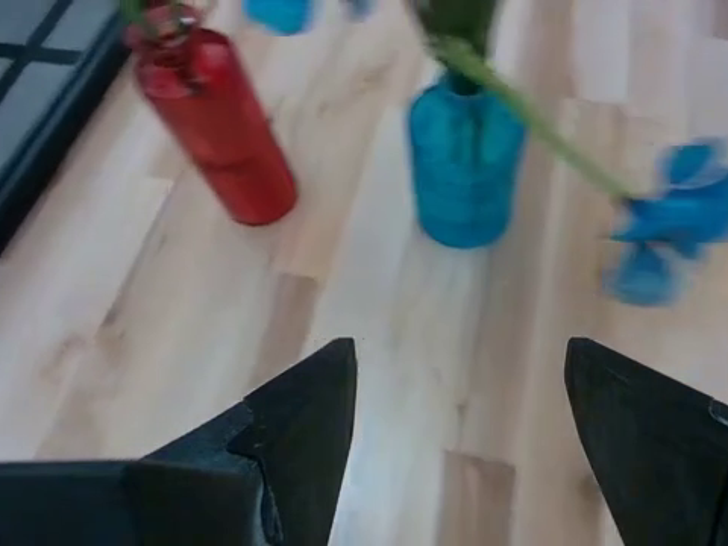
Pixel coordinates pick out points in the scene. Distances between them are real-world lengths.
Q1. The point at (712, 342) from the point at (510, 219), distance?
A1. 13.6 centimetres.

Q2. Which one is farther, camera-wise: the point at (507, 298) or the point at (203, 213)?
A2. The point at (203, 213).

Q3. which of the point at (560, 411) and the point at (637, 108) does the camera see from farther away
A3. The point at (637, 108).

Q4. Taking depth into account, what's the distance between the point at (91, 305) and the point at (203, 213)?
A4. 9.2 centimetres.

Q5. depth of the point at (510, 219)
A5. 30.8 centimetres.

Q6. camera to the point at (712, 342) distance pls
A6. 25.7 centimetres.

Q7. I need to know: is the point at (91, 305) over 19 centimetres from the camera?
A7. Yes.

